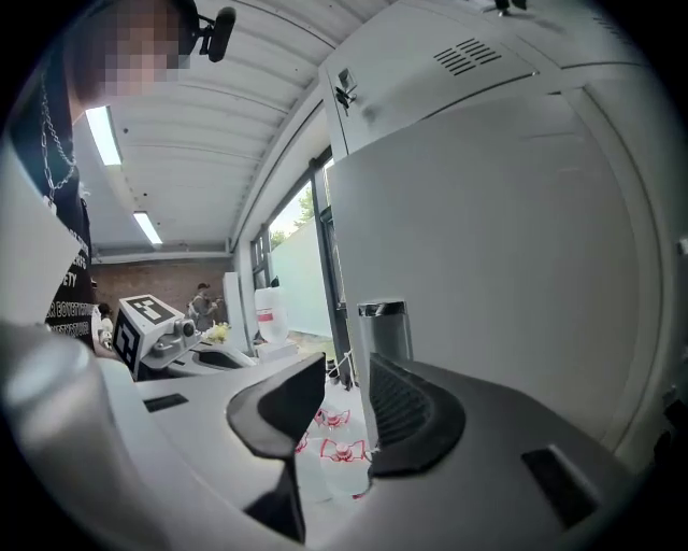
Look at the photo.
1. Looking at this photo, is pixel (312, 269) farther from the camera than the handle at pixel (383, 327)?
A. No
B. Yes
B
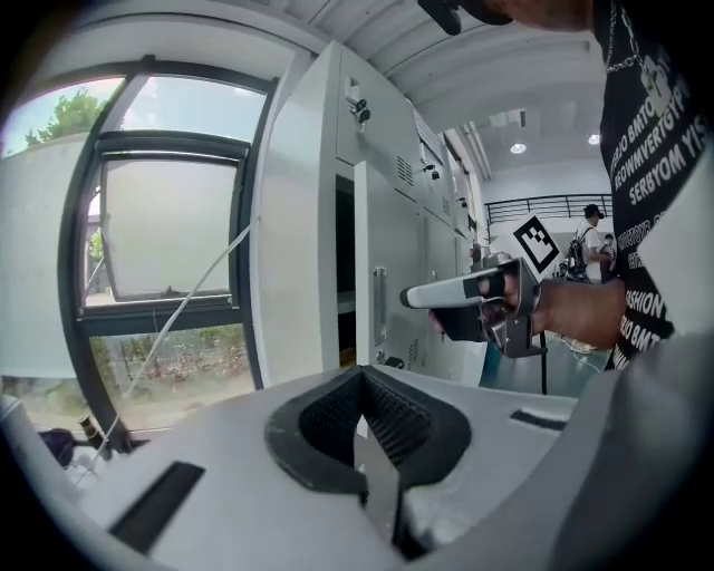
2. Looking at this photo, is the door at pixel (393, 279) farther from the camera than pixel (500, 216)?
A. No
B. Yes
A
